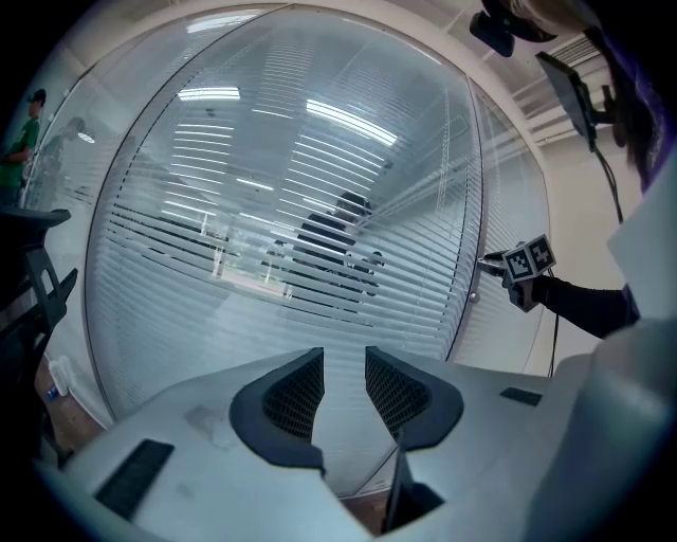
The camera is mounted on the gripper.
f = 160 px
Which one is farther, camera-wise: the surface at <262, 129> or the surface at <350, 395>?

The surface at <350, 395>.

Is the gap between the camera and the surface at <230, 155> smaller than 10 centimetres? Reply YES or NO.

NO.

Measure how far the surface at <350, 395> and the surface at <230, 155> are from each other. (in centimetres)

Roughly 58.0 centimetres.

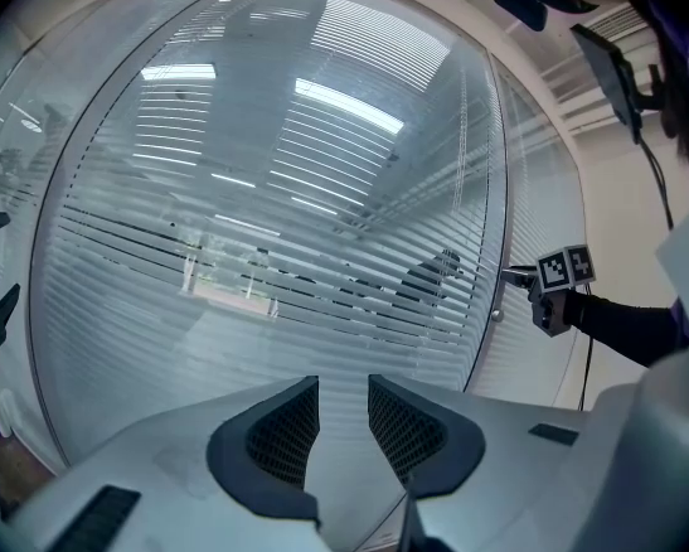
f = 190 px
Which one is farther, camera-wise: the surface at <466, 300> or the surface at <208, 343>?

The surface at <466, 300>.

Is the gap between the camera and the surface at <300, 211> smaller than 17 centimetres? Reply YES or NO.

NO.

Measure how far the surface at <499, 368> and the surface at <438, 356> are from each other. (in centimetres)

Roughly 24.5 centimetres.

